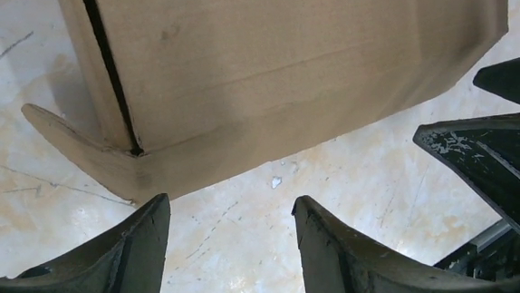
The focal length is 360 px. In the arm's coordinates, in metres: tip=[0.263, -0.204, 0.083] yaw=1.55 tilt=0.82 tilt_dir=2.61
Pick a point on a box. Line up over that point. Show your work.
Box: pixel (231, 56)
Where the gripper would land: (183, 173)
Gap right in the image ≈ 0.000 m
Gap up in the image ≈ 0.060 m
Image right, in the arm's axes = (cos(yaw), sin(yaw)) = (cos(1.55), sin(1.55)) = (0.021, 1.000)
Image up, in the arm's axes = (-sin(yaw), cos(yaw)) = (-1.000, 0.021)
Move = gap right × image right + gap up × image up = 0.000 × (0.021, 1.000) + 0.060 × (-1.000, 0.021) = (-0.060, 0.001) m
New position = tip + move = (0.263, -0.204) + (-0.060, 0.001) = (0.203, -0.203) m
Distance to move = √((-0.060)² + 0.001²) = 0.060 m
Already lined up (within 0.02 m)? 0.060 ≥ 0.02, so no
